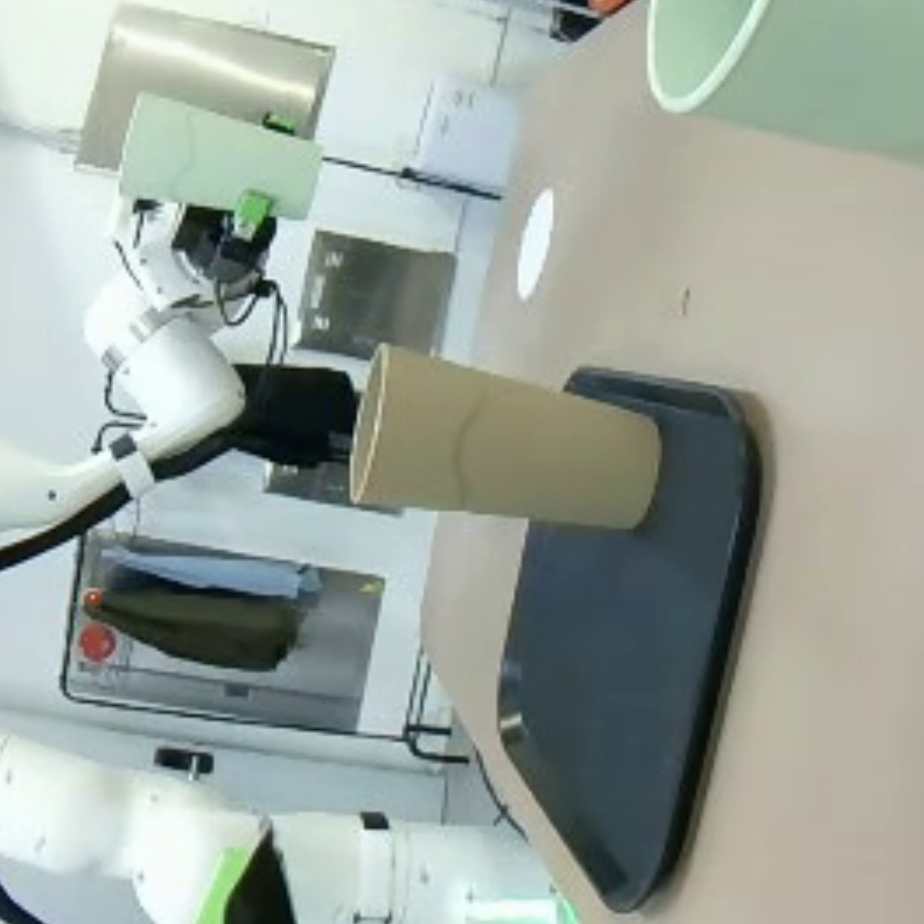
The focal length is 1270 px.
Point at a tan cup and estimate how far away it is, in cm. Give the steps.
Pixel: (453, 439)
Edges: (497, 511), (518, 383)
Apparent span = √((518 − 497)² + (511 − 383)²) = 130 px
True span ≈ 6.8 cm
Distance from the camera = focal length × true span / apparent span = 1270 × 6.8 / 130 = 66.4 cm
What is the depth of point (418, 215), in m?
4.425
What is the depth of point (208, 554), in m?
4.341
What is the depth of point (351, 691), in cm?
457.1
